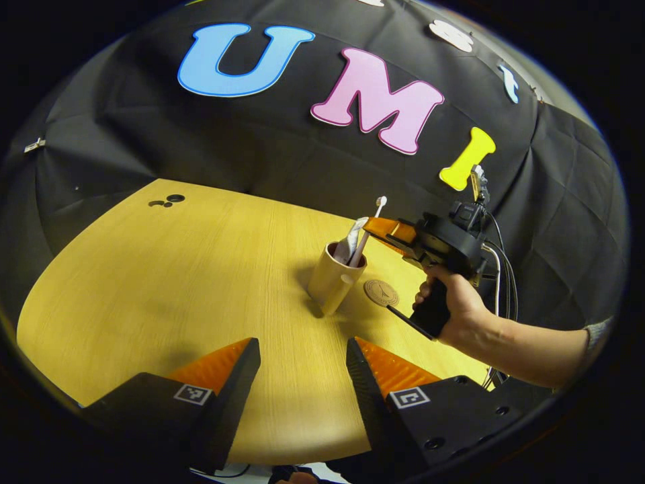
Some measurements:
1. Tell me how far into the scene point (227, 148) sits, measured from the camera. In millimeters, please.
528 mm
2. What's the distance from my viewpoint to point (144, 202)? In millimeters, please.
423 mm
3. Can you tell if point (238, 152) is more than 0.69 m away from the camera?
no
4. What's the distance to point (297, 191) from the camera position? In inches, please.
26.8 in
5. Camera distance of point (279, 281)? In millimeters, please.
384 mm
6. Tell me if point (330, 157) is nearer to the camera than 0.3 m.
no
